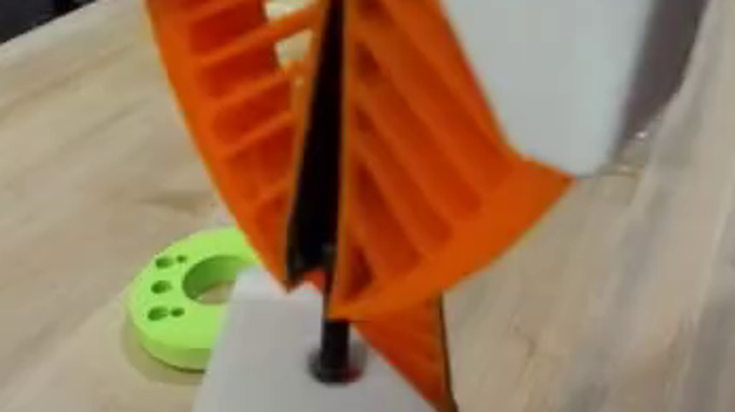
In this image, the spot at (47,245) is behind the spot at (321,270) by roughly 30.2cm.
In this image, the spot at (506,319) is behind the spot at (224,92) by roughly 24.7cm.
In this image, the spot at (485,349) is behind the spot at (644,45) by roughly 28.8cm.
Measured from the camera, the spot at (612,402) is 35.0cm away.
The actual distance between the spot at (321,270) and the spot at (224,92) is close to 4.1cm.
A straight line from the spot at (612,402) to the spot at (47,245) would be 32.2cm long.
